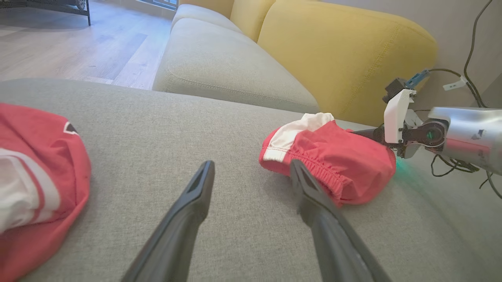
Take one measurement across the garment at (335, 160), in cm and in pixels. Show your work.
Physical span ≈ 15.6 cm
Endpoints: (276, 129), (385, 186)
Span in the image = sqrt((385 - 276)^2 + (186 - 129)^2) = 123 px
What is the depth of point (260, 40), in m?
1.443
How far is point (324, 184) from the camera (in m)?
0.194
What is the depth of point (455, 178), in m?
0.453
